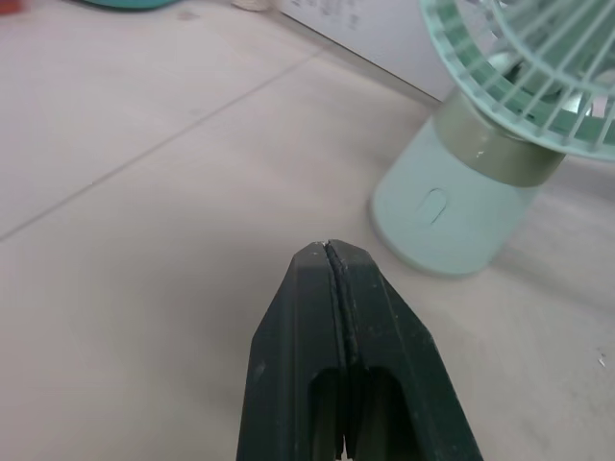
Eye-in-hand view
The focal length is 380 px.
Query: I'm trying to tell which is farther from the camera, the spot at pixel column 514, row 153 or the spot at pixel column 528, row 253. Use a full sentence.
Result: Out of the spot at pixel column 514, row 153 and the spot at pixel column 528, row 253, the one further from the camera is the spot at pixel column 528, row 253.
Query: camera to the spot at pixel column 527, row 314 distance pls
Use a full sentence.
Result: Along the camera's viewing axis, the spot at pixel column 527, row 314 is 20.9 centimetres out.
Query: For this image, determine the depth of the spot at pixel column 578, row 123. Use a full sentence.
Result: The spot at pixel column 578, row 123 lies at roughly 13.2 centimetres from the camera.
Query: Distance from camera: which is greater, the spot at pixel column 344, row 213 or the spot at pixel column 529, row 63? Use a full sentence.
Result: In this photo, of the spot at pixel column 344, row 213 and the spot at pixel column 529, row 63, the more distant one is the spot at pixel column 344, row 213.
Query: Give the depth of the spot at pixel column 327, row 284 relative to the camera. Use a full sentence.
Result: The spot at pixel column 327, row 284 has a depth from the camera of 7.1 centimetres.
